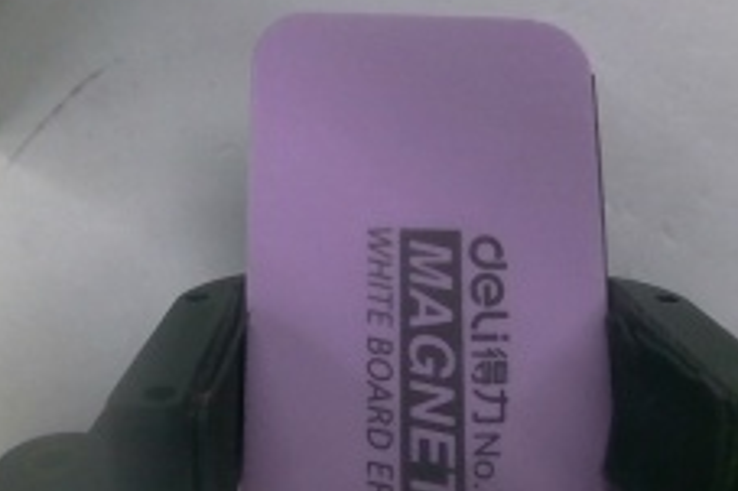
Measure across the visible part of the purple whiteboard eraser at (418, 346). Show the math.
Real size ≈ 4.2 cm
Edges: (248, 346), (606, 346)
Size in pixels = 606 - 248 = 358 px
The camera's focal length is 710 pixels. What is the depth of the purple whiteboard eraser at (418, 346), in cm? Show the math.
Depth = focal length × real size / size in pixels = 710 × 4.2 / 358 = 8.3 cm
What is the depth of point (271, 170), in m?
0.085
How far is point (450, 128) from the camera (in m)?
0.086
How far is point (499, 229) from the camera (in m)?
0.084
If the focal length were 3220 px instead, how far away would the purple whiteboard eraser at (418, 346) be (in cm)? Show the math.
Depth = focal length × real size / size in pixels = 3220 × 4.2 / 358 = 37.8 cm
